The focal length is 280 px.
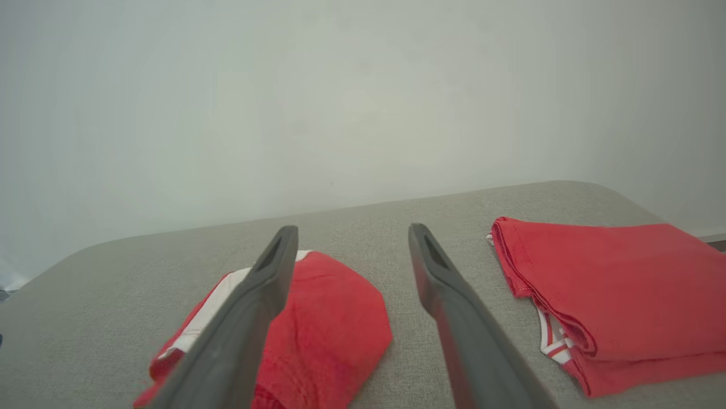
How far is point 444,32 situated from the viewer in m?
0.474

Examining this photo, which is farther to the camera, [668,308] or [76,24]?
[76,24]

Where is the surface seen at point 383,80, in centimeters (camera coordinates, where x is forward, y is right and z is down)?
(51.8, 3.4, -27.1)

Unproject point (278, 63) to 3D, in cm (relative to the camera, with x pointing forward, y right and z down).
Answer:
(51.6, -16.4, -30.4)

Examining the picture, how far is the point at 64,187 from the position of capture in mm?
678

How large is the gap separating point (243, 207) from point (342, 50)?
0.413 m

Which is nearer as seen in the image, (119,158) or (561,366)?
(561,366)

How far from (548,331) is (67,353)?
492 mm

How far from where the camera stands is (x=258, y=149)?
0.599m

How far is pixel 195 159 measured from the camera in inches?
24.37

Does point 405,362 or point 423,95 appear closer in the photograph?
point 405,362

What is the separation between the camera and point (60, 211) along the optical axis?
71.5cm

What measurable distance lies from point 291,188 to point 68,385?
0.471 m

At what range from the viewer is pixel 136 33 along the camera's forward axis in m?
0.502

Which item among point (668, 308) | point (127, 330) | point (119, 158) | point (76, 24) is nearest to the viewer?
point (668, 308)

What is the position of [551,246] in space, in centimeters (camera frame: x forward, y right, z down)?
(28.0, 18.8, 2.1)

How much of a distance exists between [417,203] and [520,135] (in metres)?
0.277

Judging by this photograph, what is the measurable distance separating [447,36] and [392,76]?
113 millimetres

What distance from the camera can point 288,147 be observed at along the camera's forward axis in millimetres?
593

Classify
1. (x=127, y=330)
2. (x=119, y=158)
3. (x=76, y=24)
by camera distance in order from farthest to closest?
1. (x=119, y=158)
2. (x=76, y=24)
3. (x=127, y=330)

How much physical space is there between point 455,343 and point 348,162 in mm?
561

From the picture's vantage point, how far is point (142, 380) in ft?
0.821

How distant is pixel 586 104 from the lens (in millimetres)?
509
